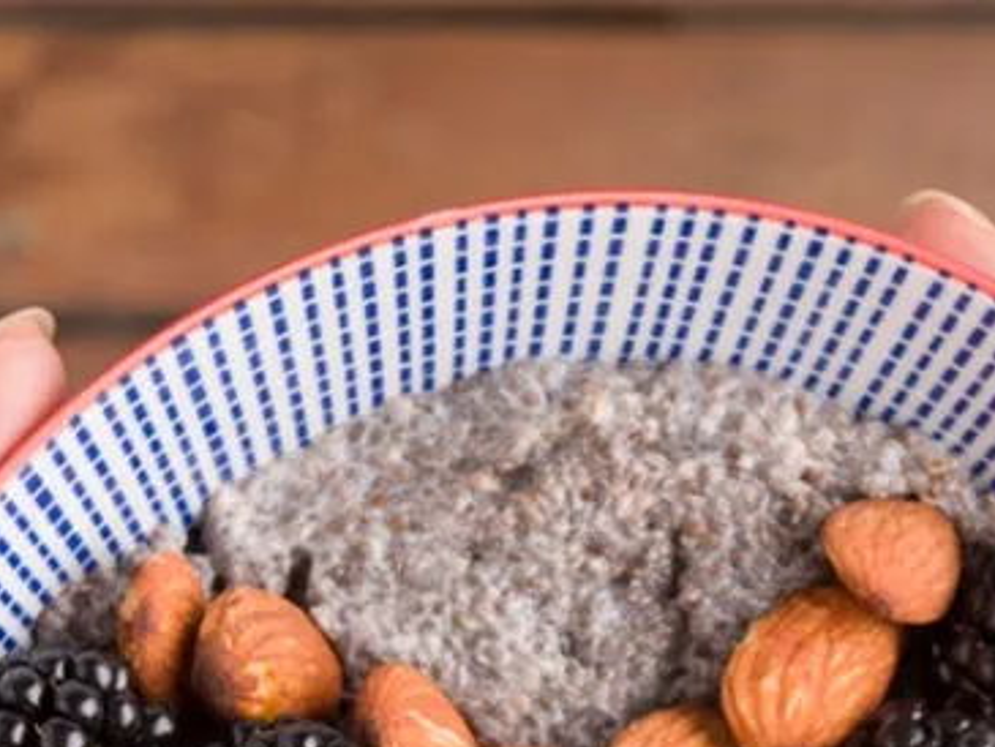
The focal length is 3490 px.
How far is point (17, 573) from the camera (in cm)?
32.6
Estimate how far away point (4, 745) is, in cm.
31.5
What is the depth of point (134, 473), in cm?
32.8
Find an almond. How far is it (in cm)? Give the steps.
Position in the image: (808, 677)
Opposite edges: (740, 745), (870, 612)
Span in the image = sqrt((870 - 740)**2 + (745 - 612)**2) = 186 px
True span ~ 1.7 cm
Distance = focal length * true span / span in the image = 3490 * 1.7 / 186 = 31.9 cm
